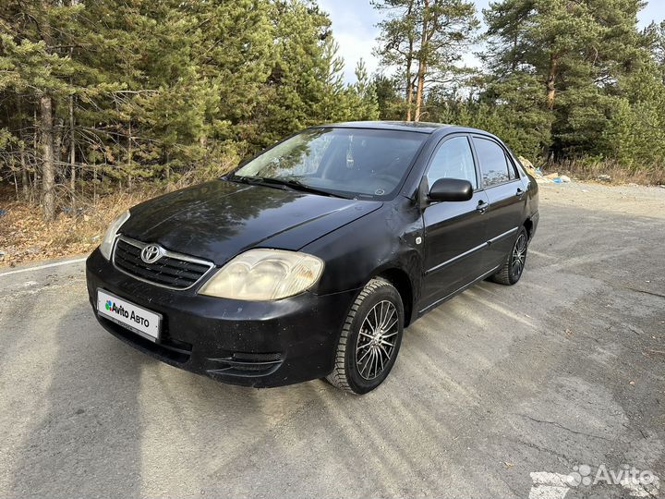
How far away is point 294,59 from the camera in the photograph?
1473cm

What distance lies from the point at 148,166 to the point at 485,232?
769cm

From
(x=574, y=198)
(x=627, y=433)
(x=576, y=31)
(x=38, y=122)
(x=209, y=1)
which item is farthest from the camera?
(x=576, y=31)

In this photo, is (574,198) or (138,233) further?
(574,198)

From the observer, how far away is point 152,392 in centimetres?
257

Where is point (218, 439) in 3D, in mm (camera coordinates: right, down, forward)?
(-571, 951, 2234)

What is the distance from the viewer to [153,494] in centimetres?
189

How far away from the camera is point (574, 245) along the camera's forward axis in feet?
22.9

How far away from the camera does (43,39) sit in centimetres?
700

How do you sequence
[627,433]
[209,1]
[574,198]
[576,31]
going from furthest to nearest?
[576,31] > [574,198] > [209,1] > [627,433]

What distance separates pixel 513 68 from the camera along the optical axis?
88.3 feet

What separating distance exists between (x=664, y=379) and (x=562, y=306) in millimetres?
1338

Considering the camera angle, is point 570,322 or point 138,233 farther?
point 570,322

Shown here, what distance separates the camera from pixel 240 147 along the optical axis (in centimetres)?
1283

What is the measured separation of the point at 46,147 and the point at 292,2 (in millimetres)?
12244

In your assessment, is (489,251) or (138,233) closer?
(138,233)

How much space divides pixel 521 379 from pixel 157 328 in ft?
7.60

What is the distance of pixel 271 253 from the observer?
89.3 inches

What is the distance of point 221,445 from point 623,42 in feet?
101

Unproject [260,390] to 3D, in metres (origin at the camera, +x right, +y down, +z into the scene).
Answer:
(-0.43, 0.85, 2.68)

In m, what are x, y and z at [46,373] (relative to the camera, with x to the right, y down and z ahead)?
(-1.75, 0.76, 2.74)

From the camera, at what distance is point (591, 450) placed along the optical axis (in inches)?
91.0

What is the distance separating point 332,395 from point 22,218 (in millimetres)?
7940
